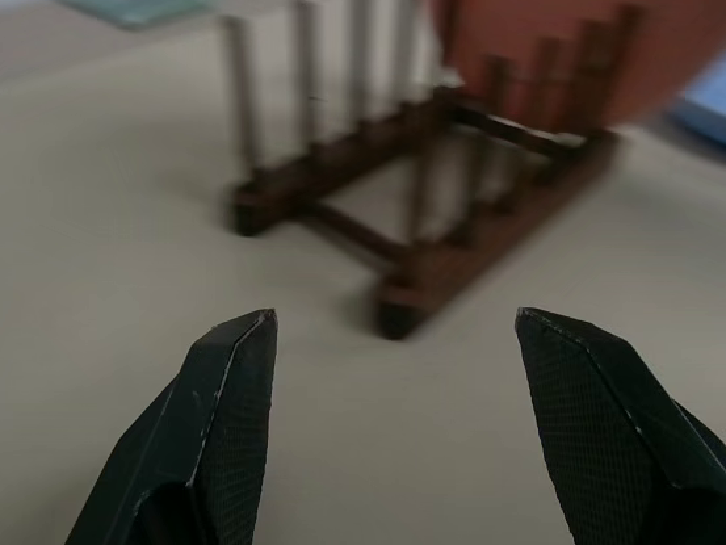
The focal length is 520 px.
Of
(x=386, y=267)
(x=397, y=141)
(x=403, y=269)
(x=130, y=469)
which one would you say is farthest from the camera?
(x=397, y=141)

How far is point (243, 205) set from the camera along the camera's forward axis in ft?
0.80

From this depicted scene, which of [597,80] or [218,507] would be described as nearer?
[218,507]

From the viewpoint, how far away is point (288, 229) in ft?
0.87

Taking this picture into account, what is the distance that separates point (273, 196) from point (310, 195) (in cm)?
2.2

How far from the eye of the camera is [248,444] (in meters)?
0.08

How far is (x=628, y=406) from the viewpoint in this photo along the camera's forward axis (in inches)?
2.64

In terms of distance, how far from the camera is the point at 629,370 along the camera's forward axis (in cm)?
7.3

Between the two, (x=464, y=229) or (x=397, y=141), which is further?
(x=397, y=141)

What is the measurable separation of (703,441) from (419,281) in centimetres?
14.3

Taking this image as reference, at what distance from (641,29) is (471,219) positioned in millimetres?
129

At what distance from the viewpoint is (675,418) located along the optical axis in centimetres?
6.6

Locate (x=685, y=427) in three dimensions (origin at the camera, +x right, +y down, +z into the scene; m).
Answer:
(0.041, 0.020, 0.065)

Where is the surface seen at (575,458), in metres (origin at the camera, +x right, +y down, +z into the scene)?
(0.033, 0.029, 0.080)

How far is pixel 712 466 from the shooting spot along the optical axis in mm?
61

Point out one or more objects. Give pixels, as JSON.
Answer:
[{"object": "rack", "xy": [428, 216]}]

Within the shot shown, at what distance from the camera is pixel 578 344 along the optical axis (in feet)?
0.26

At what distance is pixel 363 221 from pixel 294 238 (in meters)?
0.04
